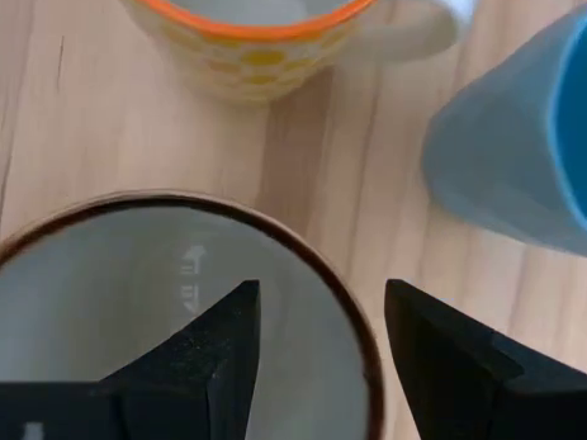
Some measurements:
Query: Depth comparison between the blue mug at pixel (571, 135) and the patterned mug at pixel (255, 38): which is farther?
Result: blue mug
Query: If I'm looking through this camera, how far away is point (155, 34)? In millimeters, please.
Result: 109
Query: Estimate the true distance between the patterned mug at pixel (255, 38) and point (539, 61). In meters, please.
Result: 0.09
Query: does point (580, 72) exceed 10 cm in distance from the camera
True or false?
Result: true
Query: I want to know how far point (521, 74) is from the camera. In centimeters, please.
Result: 13
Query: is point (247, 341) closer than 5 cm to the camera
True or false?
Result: false
